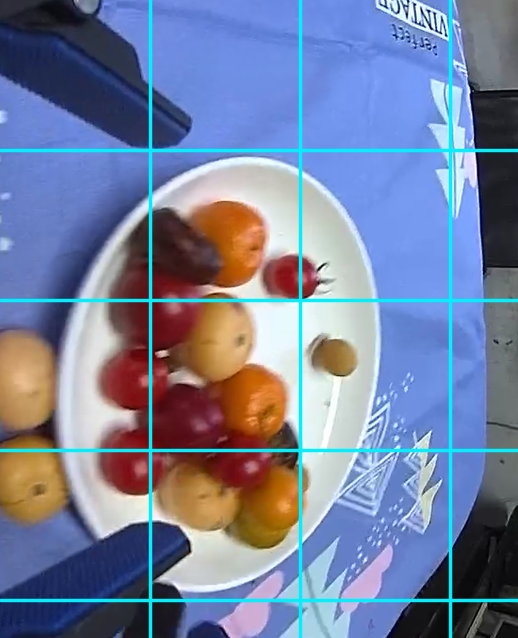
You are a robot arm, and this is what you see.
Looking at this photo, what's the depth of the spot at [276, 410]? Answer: ~10.6 inches
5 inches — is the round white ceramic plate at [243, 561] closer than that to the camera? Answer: No
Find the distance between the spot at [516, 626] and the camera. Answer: ~54.0 inches
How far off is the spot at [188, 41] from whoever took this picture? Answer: ~9.8 inches
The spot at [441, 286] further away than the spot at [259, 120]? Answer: Yes
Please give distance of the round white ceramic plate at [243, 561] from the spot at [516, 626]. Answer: ~68.4 inches
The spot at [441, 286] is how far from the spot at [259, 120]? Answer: ~12.2 inches
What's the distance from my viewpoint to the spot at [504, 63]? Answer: ~41.9 inches
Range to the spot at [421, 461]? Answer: ~20.1 inches
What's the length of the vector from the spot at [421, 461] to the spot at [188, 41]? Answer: ~18.4 inches
